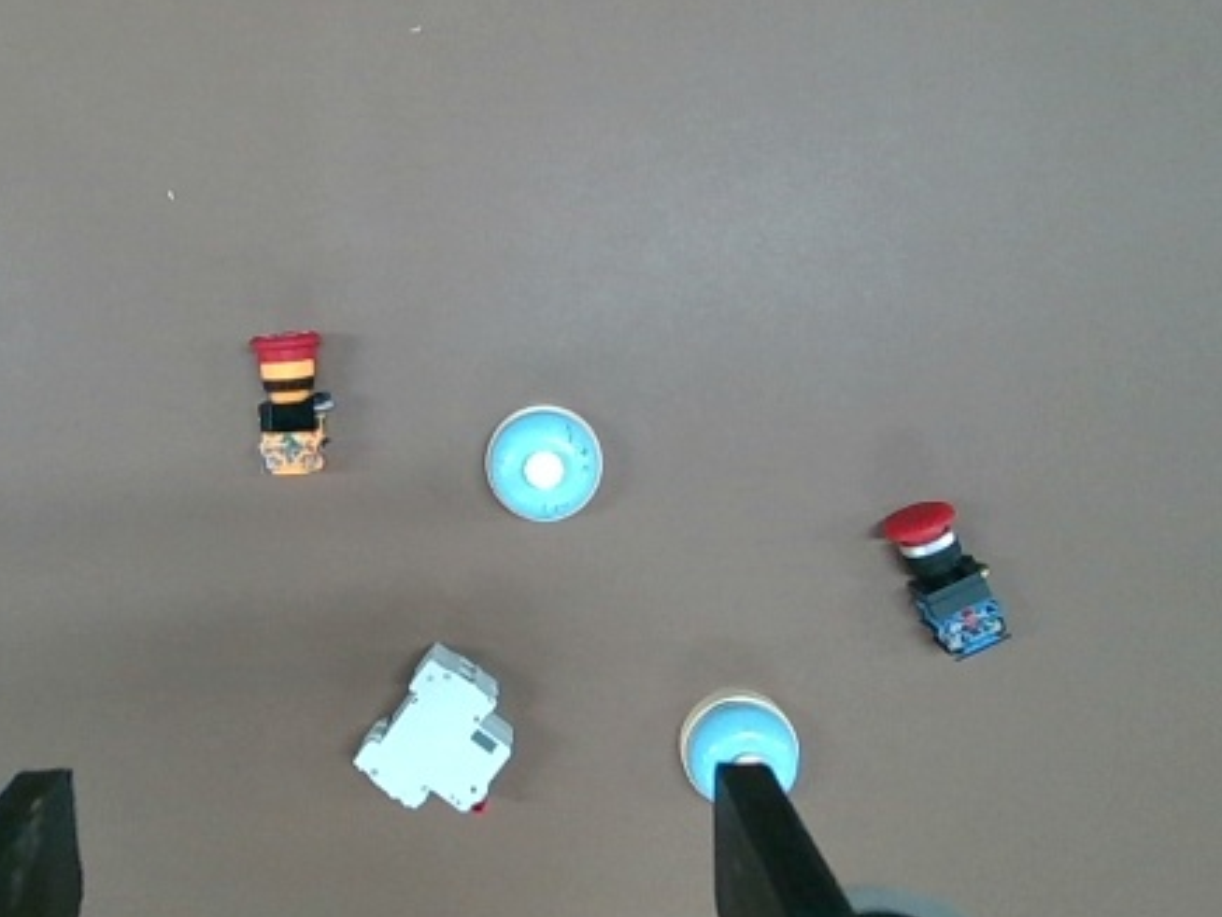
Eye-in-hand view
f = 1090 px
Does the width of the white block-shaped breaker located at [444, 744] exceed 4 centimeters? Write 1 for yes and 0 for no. 1
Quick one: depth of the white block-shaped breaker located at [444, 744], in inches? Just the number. 23.1
